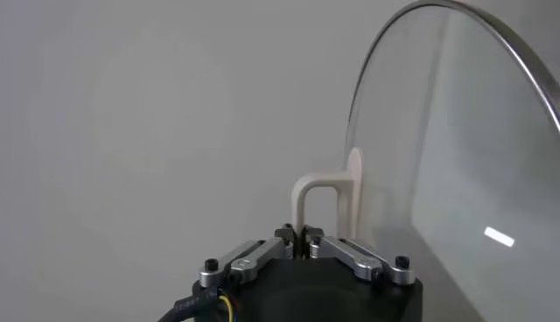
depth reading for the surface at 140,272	604 millimeters
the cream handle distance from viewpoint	548 millimeters
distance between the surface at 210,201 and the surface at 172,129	150 millimeters
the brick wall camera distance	not in this picture
